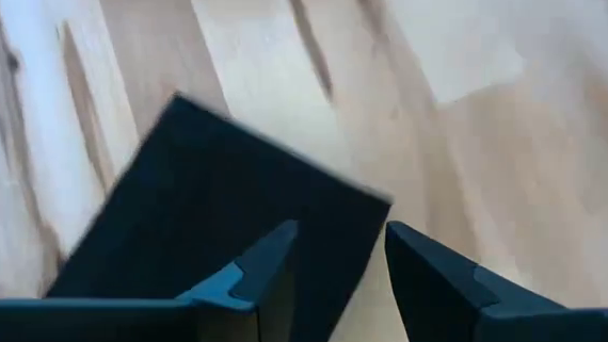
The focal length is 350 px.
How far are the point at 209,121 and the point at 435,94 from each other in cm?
10.0

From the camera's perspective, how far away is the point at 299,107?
15.3 cm

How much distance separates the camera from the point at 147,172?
0.152 m

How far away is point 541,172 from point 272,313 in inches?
5.07

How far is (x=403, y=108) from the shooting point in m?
0.149

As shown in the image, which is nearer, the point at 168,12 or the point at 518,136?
the point at 518,136

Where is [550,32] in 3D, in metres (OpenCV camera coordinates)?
(0.109, -0.061, 0.149)

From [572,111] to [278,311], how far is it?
14.8 centimetres

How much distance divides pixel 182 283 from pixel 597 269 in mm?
165

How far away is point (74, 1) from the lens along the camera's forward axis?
0.572 ft

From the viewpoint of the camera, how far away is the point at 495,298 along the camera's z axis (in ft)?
0.192

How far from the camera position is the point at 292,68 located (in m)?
0.156

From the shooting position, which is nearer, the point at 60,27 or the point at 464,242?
the point at 464,242

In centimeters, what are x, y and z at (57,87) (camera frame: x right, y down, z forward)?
(-11.7, -3.9, 16.6)

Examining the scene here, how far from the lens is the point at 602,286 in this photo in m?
0.128

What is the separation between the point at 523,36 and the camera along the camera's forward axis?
15.0cm

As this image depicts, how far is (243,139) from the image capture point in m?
0.151

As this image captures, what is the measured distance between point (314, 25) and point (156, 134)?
87 millimetres

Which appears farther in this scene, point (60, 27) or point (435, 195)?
point (60, 27)

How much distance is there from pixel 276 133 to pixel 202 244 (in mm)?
56

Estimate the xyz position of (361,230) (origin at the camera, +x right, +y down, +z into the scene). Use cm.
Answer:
(2.3, 2.4, 13.9)
